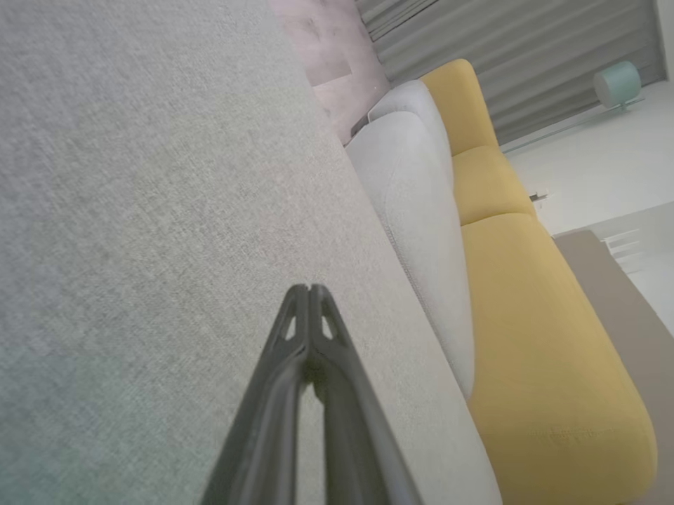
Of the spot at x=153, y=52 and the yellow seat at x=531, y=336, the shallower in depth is the spot at x=153, y=52.
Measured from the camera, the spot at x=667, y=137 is 218.6 centimeters away.
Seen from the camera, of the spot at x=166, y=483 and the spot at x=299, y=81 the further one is the spot at x=299, y=81.
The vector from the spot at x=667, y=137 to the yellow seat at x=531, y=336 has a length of 212.3 centimeters.
